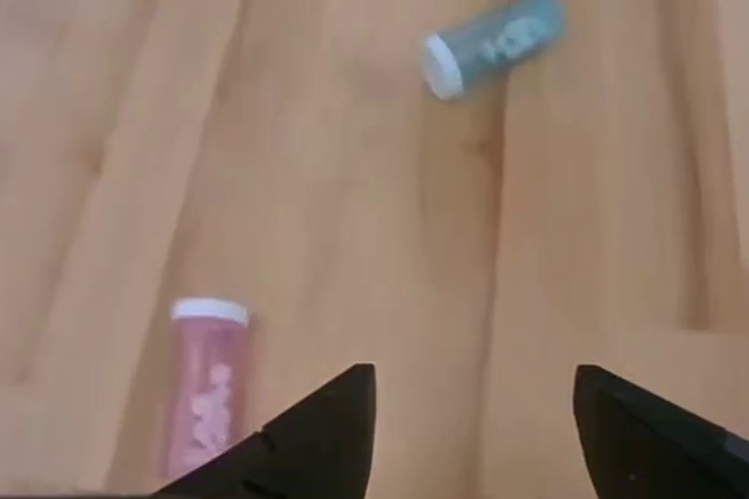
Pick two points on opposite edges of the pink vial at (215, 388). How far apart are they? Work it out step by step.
Real span ~ 2.7 cm
Opposite edges: (177, 387), (242, 390)
Span in pixels = sqrt((242 - 177)**2 + (390 - 387)**2) = 65 px
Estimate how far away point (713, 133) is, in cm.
22.0
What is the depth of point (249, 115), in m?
0.247
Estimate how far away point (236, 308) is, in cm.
19.6
